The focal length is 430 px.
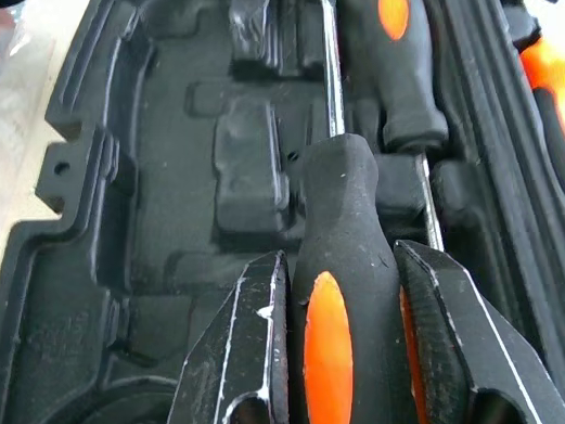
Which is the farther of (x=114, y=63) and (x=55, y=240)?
(x=114, y=63)

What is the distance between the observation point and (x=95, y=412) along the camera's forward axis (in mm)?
106

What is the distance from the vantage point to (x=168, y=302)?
4.76 inches

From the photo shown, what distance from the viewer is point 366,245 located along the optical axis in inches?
3.25

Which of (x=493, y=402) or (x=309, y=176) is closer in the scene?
(x=493, y=402)

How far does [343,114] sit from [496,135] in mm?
49

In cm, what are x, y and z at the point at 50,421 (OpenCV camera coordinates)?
(-5.3, 4.8, 9.9)

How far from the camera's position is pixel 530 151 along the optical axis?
124 millimetres

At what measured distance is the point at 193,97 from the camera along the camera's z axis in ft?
0.524

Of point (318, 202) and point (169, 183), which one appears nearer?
point (318, 202)

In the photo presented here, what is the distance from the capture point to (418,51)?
0.145 meters

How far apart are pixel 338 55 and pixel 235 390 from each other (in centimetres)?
13.8

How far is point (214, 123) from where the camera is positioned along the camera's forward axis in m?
0.154

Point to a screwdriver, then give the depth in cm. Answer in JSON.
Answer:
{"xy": [337, 279], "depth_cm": 7.8}

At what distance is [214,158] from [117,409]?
0.074 metres

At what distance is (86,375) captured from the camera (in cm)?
10.3

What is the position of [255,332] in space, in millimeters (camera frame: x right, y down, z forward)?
(-4, 19, 68)

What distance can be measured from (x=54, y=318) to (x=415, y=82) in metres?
0.127
